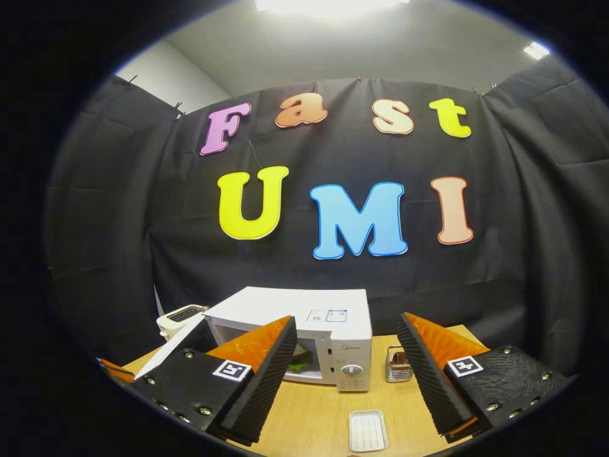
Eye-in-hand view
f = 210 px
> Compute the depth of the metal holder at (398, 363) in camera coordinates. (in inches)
It's about 14.3 inches away.
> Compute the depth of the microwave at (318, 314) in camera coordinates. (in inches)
It's about 17.1 inches away.
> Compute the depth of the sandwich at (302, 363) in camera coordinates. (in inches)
It's about 17.4 inches away.
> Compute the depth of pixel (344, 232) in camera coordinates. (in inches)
It's about 28.0 inches away.
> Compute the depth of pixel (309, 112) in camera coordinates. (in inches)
It's about 29.1 inches away.
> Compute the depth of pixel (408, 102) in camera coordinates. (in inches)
It's about 26.5 inches away.
